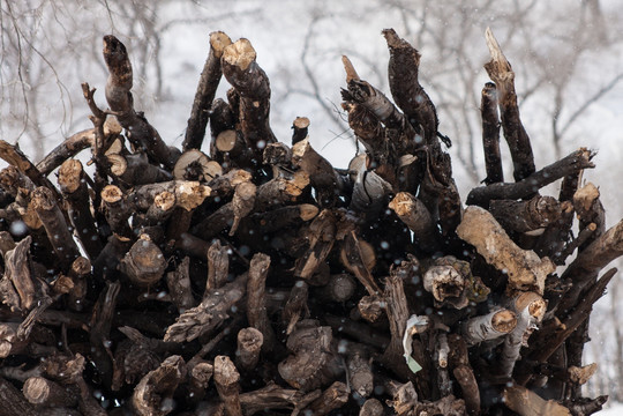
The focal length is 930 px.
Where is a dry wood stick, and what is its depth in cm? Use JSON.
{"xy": [509, 110], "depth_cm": 259.2}
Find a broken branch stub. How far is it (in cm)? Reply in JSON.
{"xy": [503, 251], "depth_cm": 236.2}
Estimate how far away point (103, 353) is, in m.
2.396
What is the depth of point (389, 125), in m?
2.453
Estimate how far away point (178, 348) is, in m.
2.424
